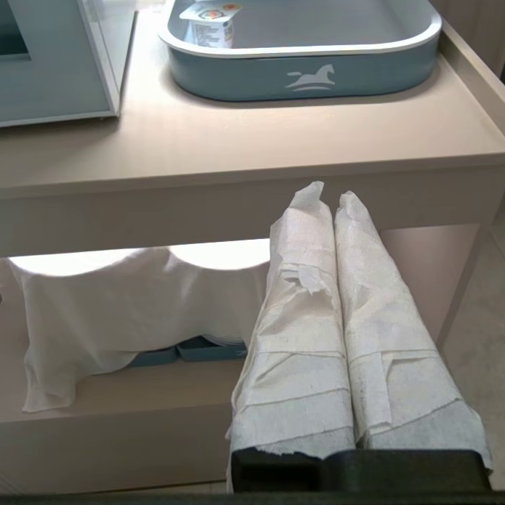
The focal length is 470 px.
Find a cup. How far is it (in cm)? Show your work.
Pixel: (212, 22)
Opposite edges: (181, 20), (233, 27)
Span in pixels = sqrt((233 - 181)^2 + (27 - 20)^2) = 52 px
Actual span ≈ 6.3 cm
Distance from the camera = focal length * actual span / span in pixels = 470 * 6.3 / 52 = 56.9 cm
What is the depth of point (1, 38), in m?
0.442
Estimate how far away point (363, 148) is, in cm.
48.6
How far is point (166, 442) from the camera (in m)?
0.913
